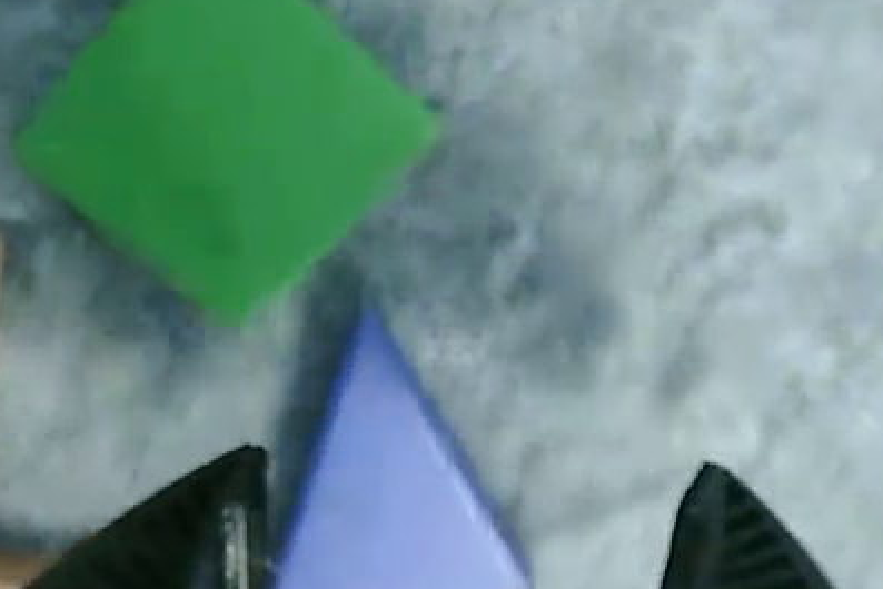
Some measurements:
What does the green square near column 225, row 134 measure across? 3.5 centimetres
